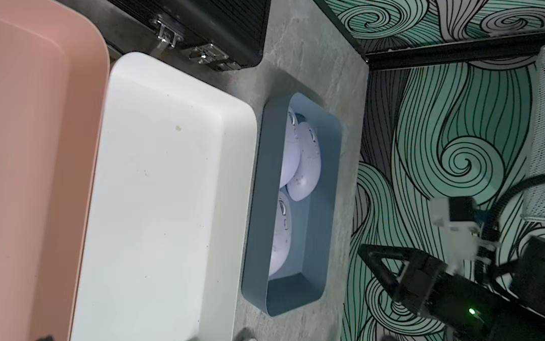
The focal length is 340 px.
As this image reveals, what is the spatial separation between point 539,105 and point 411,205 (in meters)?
0.271

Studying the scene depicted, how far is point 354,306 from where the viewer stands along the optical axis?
0.832 m

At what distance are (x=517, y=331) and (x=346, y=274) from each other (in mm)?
407

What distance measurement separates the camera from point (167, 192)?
1.048ft

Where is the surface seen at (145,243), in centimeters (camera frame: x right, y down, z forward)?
(-11.9, 6.3, 30.1)

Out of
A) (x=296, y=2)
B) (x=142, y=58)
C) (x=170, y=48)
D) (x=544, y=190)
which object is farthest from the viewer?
(x=544, y=190)

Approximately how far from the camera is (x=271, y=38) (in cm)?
46.1

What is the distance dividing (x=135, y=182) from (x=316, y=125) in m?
0.350

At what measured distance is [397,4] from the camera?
656 mm

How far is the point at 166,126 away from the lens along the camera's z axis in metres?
0.310

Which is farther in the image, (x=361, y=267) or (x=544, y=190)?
(x=361, y=267)

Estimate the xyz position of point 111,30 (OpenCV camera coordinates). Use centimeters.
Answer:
(-13.2, -10.7, 25.4)

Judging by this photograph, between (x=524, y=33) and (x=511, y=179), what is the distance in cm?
25.9

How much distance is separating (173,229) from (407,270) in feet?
0.947

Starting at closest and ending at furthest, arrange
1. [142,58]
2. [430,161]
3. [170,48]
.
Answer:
[142,58]
[170,48]
[430,161]

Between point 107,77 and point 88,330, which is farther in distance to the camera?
point 88,330

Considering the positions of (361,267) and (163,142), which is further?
(361,267)

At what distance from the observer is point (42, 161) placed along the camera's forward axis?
0.710 feet

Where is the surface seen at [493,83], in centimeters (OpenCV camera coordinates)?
(42.5, -16.4, 75.2)

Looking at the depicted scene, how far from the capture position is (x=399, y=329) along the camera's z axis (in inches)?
31.20

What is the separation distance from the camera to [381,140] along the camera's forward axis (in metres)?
0.835

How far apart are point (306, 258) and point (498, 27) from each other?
1.787ft

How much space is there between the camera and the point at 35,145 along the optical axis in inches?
8.31
